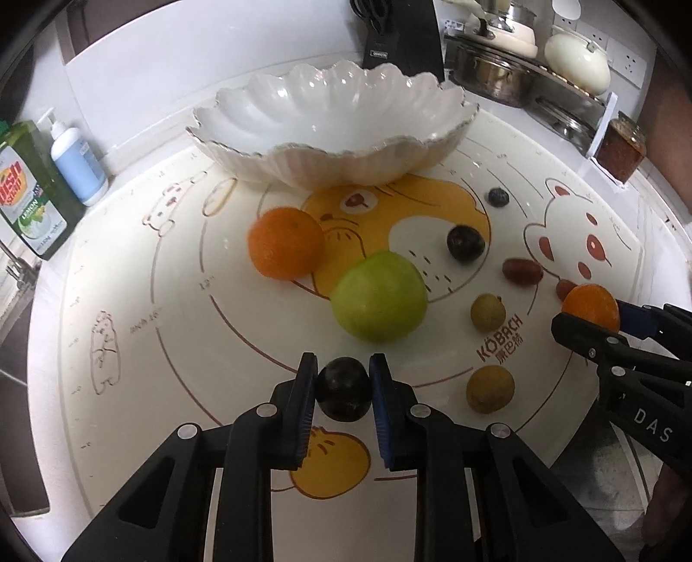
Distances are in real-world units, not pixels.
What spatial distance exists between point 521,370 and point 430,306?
0.244ft

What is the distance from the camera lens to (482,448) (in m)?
0.061

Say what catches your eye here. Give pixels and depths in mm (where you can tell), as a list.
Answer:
- red jar (621, 146)
- green apple (379, 302): 118 mm
- pump bottle (78, 162)
- black knife block (402, 39)
- blueberry (498, 197): 196 mm
- rack (569, 88)

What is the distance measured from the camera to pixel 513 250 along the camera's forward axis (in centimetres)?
18.0

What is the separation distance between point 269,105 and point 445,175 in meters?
0.235

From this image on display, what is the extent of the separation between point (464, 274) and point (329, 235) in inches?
3.91

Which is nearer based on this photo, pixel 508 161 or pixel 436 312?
pixel 436 312

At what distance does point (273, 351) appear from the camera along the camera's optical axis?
0.484 ft

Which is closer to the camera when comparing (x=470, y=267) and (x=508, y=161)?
(x=470, y=267)

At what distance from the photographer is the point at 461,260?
16.5 cm

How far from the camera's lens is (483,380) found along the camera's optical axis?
4.53 inches

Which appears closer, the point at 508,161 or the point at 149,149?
the point at 508,161

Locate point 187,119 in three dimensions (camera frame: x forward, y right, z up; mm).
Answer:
(312, -255, 286)

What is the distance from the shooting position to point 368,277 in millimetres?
120

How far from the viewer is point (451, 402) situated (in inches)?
5.08

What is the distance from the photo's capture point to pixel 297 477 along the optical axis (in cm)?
11.2

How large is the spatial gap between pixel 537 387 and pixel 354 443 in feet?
0.388

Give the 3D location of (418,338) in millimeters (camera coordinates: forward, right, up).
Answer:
(149, 44, -26)
